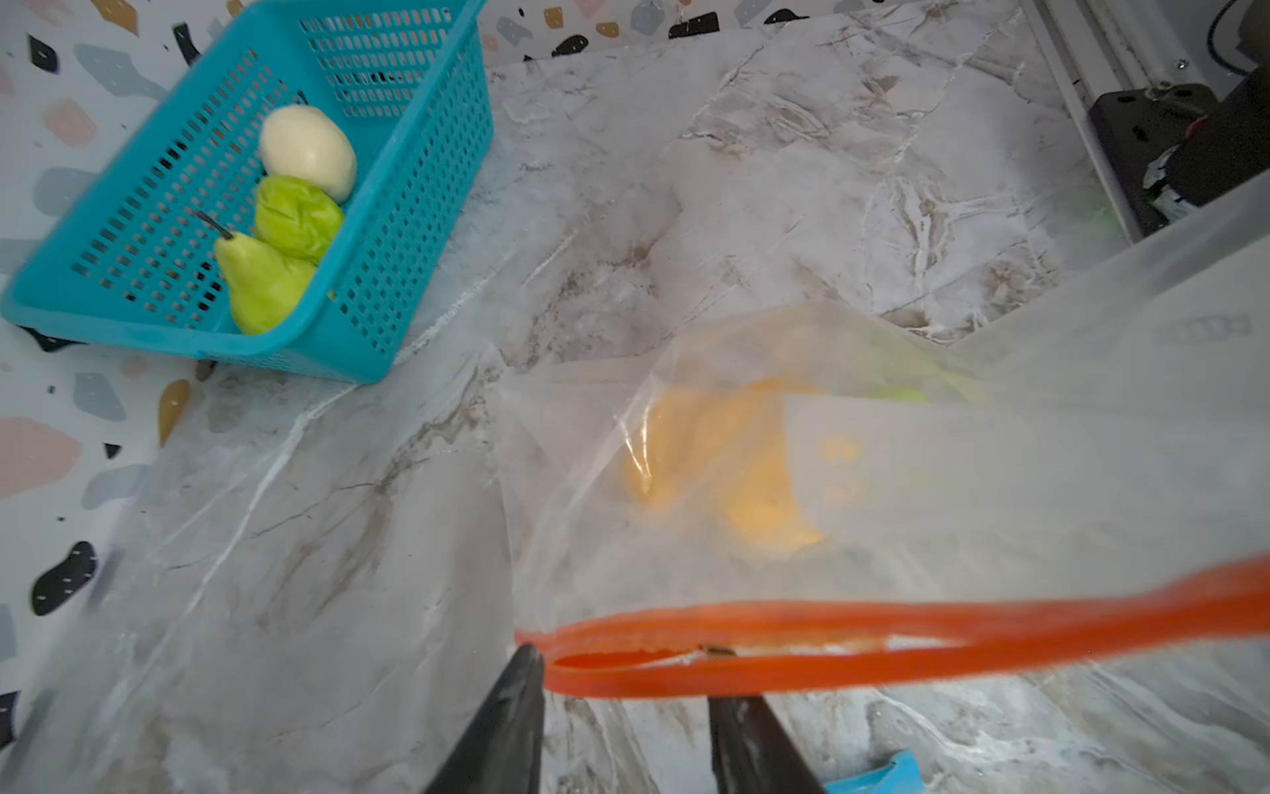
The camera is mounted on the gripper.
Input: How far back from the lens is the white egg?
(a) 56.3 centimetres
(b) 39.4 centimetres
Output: b
